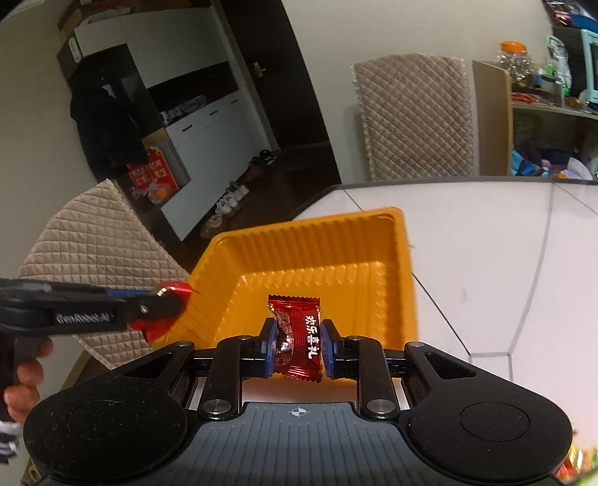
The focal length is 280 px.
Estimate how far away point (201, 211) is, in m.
2.221
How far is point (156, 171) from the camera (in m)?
1.967
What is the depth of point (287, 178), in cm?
253.0
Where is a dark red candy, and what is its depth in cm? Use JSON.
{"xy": [299, 336], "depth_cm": 13.6}
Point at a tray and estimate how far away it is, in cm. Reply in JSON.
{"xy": [406, 284], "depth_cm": 24.1}
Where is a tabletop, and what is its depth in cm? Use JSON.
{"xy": [486, 242], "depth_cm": 32.3}
